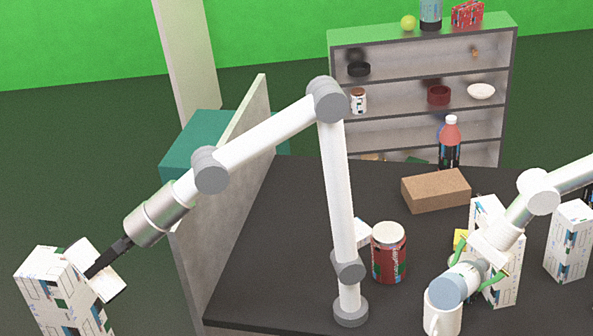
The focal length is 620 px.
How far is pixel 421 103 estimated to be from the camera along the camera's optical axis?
2.68 metres

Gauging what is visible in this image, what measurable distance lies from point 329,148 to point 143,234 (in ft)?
1.24

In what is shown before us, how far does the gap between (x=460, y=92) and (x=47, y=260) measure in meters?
1.80

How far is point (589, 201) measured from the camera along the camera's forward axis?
64.93 inches

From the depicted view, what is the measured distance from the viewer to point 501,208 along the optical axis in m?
1.40

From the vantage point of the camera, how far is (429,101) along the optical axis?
2.66m

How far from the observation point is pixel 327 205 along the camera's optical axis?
180.1cm

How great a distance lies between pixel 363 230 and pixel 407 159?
4.239 ft

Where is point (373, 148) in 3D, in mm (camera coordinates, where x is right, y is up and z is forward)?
(340, 89, 2747)

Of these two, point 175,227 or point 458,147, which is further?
point 458,147

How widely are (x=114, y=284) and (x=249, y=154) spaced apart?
14.74 inches

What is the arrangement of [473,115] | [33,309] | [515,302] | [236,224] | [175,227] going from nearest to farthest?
1. [175,227]
2. [515,302]
3. [236,224]
4. [33,309]
5. [473,115]

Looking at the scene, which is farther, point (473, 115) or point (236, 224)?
point (473, 115)

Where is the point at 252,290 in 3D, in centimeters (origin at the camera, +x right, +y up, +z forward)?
(-11.0, -30.8, 156.2)

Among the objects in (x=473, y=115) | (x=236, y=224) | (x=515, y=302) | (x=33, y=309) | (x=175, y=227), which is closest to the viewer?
(x=175, y=227)

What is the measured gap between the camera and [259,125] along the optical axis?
1108 mm

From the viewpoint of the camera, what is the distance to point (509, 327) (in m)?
1.40

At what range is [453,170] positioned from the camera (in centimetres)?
178.8

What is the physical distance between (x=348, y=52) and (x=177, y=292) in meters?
1.26

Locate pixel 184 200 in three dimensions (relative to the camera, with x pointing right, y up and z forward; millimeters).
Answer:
(-202, -59, 1121)

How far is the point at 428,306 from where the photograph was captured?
134.9 centimetres

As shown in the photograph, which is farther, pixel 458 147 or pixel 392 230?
pixel 458 147

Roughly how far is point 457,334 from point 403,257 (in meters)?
0.21
